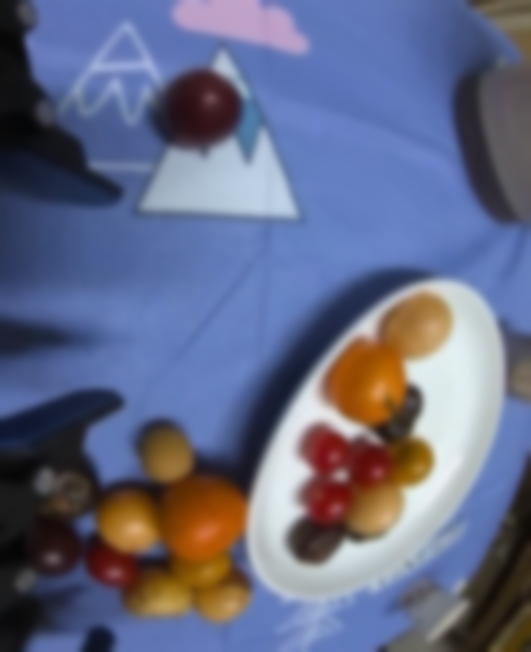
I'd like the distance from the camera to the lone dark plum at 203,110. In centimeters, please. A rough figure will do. About 14 centimetres.
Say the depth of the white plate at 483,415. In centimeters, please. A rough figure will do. About 29 centimetres.
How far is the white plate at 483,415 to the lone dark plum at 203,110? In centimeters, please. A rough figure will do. About 33 centimetres.
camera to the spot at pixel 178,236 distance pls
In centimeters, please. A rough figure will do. About 17 centimetres.
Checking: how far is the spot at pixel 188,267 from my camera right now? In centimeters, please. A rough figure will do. About 18 centimetres.
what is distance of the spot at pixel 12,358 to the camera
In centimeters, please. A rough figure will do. About 14 centimetres.
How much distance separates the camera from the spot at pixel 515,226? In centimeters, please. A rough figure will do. About 32 centimetres.
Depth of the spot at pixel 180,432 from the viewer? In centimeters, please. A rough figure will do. About 18 centimetres.
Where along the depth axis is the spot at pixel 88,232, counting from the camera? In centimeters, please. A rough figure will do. About 15 centimetres.
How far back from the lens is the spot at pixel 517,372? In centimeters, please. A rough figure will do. About 28 centimetres.
